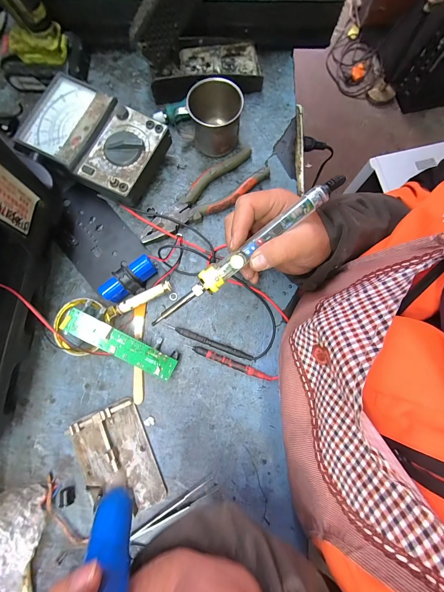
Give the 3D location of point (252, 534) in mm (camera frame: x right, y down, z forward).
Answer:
(19, 151, 164)

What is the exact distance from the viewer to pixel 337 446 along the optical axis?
191 mm

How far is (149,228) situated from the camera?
0.336 metres

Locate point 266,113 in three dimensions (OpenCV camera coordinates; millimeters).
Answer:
(66, -270, 383)

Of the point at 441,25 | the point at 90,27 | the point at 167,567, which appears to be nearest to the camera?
the point at 167,567

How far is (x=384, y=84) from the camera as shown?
4.376 feet

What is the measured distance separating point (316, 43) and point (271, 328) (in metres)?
0.440

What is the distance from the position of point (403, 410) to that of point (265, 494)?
216 millimetres

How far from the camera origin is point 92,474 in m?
0.294

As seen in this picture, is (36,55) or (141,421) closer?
(141,421)

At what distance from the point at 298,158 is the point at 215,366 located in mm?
335

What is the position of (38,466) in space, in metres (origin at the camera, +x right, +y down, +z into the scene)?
(-0.212, 0.197, 0.298)

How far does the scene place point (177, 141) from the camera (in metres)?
0.372

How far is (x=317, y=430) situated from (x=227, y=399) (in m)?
0.126

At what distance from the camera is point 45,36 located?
33.3cm

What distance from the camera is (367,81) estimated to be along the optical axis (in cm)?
136.7

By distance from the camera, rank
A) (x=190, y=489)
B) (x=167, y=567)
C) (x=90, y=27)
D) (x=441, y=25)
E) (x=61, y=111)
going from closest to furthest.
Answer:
1. (x=167, y=567)
2. (x=190, y=489)
3. (x=61, y=111)
4. (x=90, y=27)
5. (x=441, y=25)

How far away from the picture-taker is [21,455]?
0.301 metres

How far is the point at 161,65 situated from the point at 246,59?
136 millimetres

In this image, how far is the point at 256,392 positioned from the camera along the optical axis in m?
0.315

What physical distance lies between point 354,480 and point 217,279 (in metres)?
0.186

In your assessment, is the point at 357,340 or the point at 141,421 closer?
the point at 357,340

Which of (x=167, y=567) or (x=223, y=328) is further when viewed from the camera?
(x=223, y=328)
